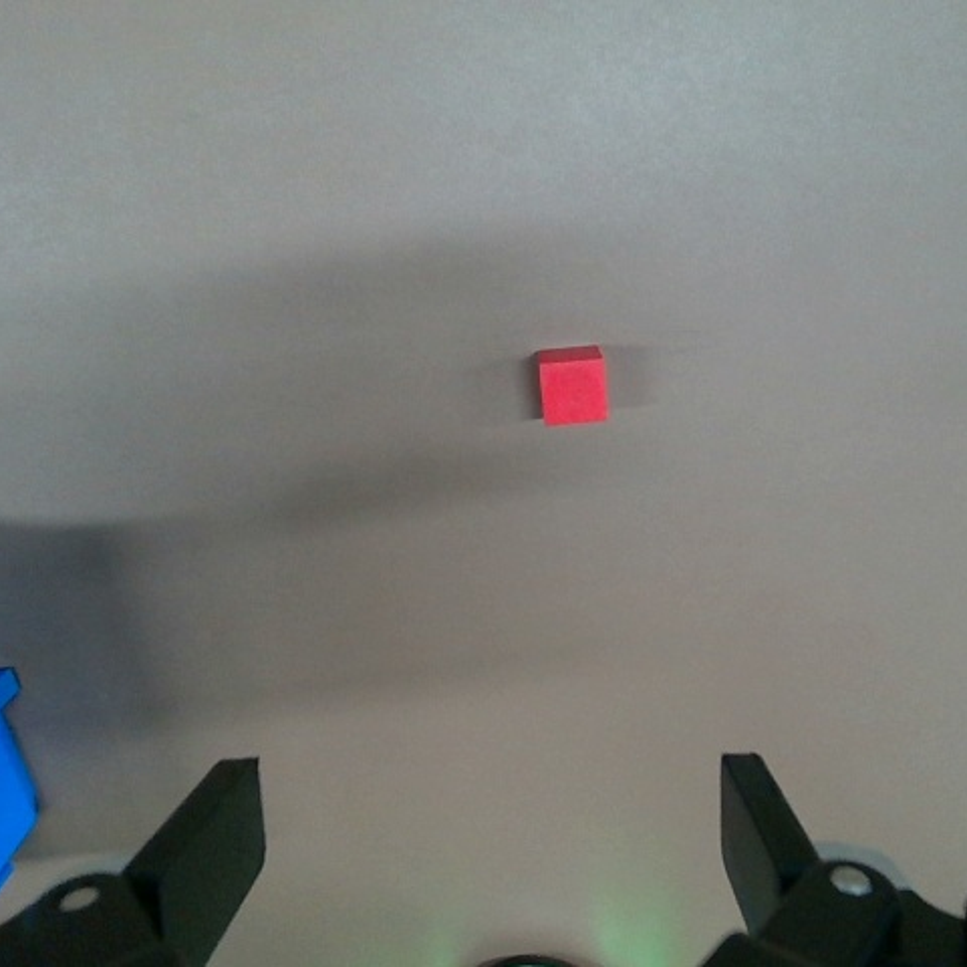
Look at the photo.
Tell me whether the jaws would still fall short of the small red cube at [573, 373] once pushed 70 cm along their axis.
nope
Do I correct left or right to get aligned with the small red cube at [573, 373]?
right
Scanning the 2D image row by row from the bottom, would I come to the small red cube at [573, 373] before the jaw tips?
nope
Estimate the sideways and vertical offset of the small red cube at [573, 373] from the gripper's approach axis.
2.9 cm right, 9.0 cm up
